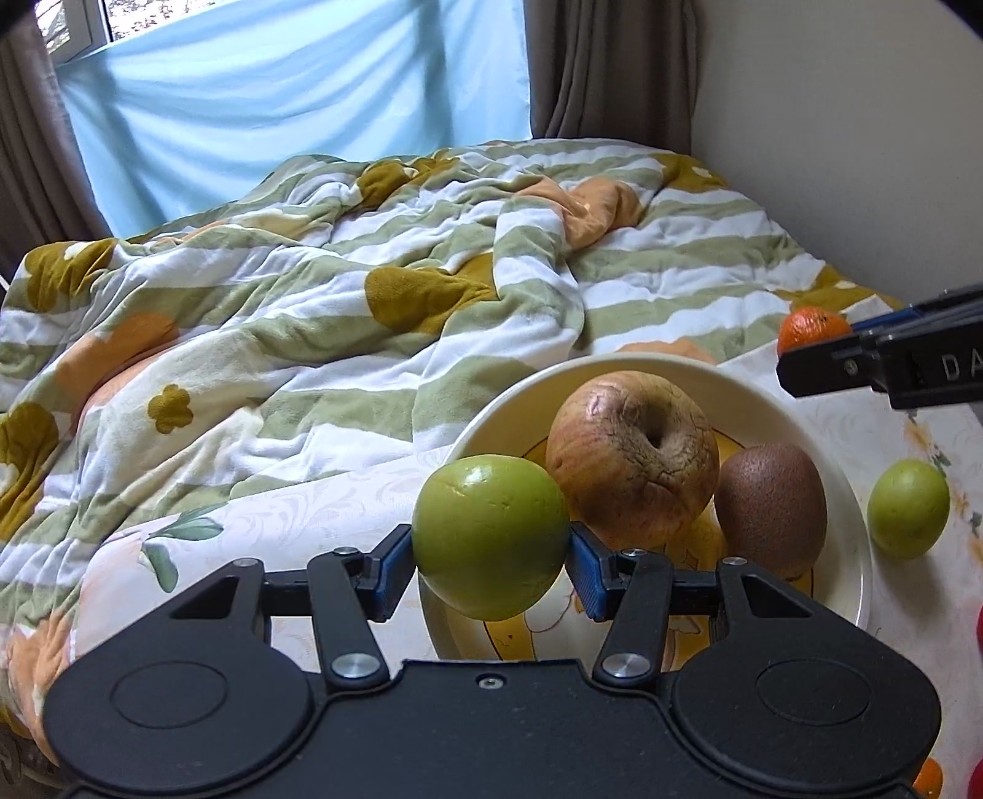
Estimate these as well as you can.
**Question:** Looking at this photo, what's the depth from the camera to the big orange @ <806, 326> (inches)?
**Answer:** 5.4 in

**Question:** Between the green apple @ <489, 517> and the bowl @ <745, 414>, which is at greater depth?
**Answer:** the bowl

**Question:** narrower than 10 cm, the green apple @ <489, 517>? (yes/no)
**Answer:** yes

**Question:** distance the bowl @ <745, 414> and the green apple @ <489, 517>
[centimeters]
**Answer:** 15.5 cm

